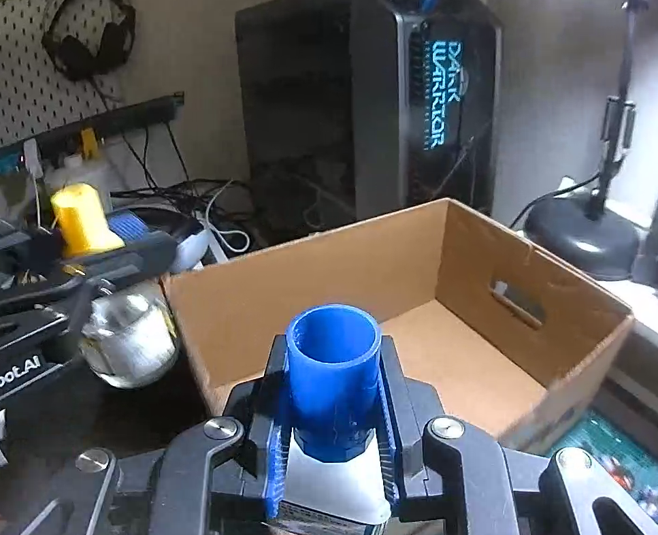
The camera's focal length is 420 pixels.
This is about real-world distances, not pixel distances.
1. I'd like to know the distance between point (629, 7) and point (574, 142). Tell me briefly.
Estimated: 0.215m.
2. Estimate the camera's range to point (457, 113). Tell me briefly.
0.453m from the camera.
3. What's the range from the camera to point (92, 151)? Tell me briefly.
0.705m or so.
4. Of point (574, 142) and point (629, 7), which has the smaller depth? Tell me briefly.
It looks like point (629, 7) is nearer.
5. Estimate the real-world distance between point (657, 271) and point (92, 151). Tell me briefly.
The distance is about 0.905m.
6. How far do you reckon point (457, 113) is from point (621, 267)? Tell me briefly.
I'd say 0.256m.
